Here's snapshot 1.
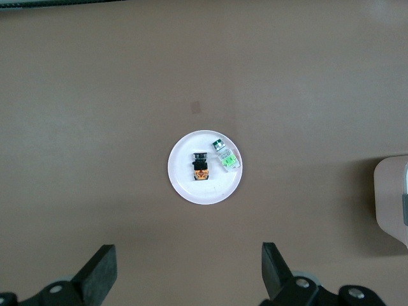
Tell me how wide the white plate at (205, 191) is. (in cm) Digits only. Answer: 18.6
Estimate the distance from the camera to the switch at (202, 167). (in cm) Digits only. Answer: 60.3
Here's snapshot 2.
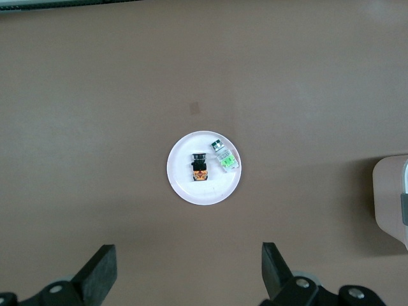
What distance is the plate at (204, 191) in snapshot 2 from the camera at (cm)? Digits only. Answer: 63.1
